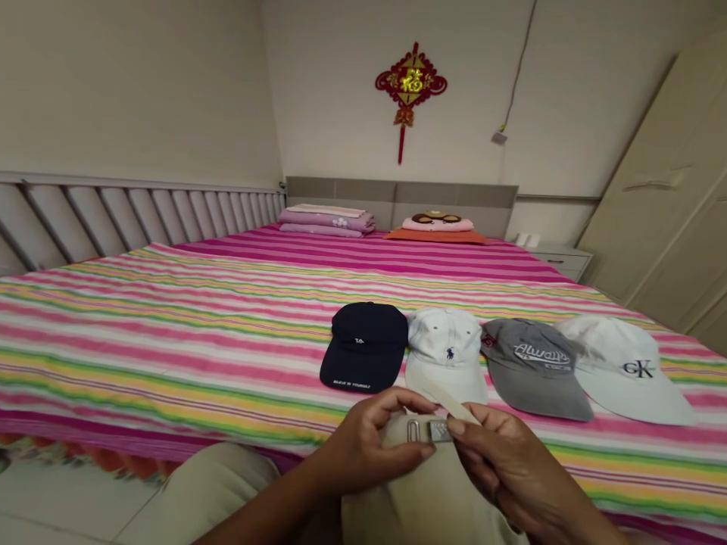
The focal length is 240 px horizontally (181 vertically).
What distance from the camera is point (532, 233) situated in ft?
6.730

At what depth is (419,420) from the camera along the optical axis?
0.707 ft

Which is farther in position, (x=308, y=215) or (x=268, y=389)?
(x=308, y=215)

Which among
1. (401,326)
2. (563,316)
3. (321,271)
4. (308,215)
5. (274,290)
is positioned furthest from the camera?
(308,215)

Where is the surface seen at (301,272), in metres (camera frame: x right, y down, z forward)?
(-0.245, -0.002, 0.978)

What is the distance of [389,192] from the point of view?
2049mm

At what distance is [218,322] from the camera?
630 millimetres

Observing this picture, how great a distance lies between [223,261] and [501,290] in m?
1.159

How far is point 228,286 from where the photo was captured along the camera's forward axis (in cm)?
85.0

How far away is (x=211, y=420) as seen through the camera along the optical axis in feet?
1.328

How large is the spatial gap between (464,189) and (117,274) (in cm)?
215.7

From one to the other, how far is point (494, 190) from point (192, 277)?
2170mm

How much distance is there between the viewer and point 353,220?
5.871 ft

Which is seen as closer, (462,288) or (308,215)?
(462,288)

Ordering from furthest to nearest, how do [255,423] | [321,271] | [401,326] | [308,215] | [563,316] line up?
[308,215] > [321,271] > [563,316] > [401,326] > [255,423]

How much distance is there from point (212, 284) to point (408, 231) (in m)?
1.330

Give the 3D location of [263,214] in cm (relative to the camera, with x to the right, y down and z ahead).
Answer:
(-84.3, -64.7, 210.6)

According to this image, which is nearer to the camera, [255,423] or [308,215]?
[255,423]

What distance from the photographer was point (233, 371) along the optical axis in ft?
1.553

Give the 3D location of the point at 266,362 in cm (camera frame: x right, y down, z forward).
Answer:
(-19.3, 24.0, 49.0)

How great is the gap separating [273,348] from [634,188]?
2.528 m

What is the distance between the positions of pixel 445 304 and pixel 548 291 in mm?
434

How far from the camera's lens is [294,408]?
0.397 meters
